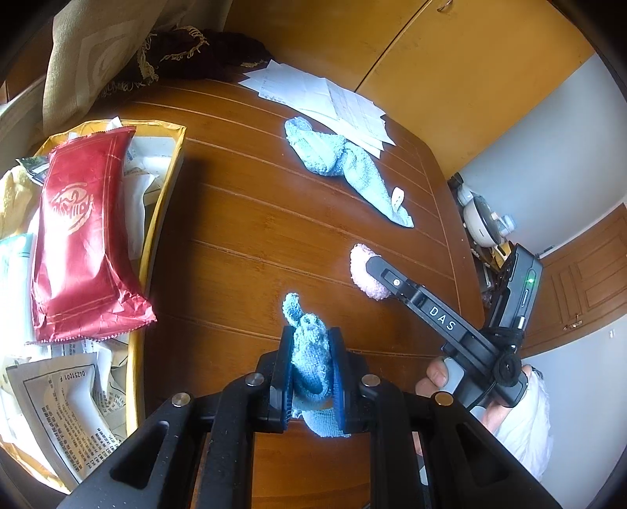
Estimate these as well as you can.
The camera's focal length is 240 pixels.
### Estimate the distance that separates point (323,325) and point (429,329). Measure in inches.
8.5 in

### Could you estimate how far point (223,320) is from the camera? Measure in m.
0.171 m

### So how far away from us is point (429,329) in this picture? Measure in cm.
27.0 cm

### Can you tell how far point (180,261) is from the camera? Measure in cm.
17.3 cm

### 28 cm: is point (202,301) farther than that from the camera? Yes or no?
no

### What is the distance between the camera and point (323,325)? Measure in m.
0.116 m

